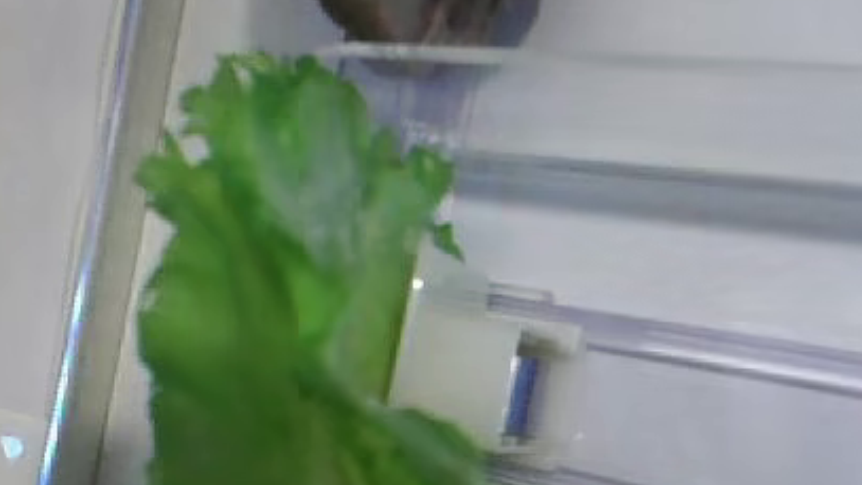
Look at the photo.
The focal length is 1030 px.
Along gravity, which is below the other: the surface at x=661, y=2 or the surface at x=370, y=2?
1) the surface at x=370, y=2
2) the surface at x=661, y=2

2

